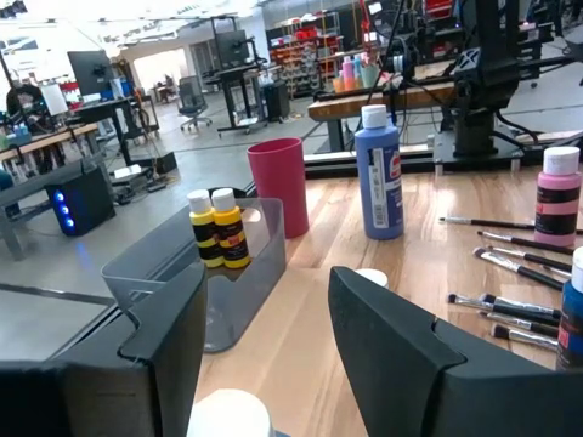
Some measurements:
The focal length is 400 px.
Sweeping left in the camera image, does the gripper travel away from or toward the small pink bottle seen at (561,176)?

away from

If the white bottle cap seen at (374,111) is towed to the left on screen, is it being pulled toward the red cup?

yes

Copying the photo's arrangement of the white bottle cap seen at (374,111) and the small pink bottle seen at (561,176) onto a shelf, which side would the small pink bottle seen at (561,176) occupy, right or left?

right

